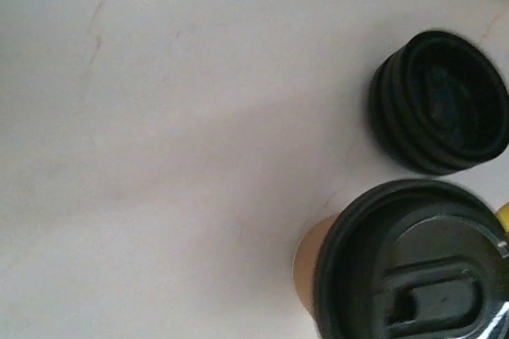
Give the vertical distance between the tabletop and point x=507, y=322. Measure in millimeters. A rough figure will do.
108 mm

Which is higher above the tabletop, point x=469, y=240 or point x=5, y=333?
point x=469, y=240

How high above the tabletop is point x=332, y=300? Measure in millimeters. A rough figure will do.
90 mm

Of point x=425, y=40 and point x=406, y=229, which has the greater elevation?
point x=406, y=229

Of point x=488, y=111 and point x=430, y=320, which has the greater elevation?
point x=430, y=320

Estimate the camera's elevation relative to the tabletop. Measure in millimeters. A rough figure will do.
224 mm

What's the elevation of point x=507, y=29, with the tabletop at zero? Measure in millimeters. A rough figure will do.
0 mm

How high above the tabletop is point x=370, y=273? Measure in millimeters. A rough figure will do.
106 mm

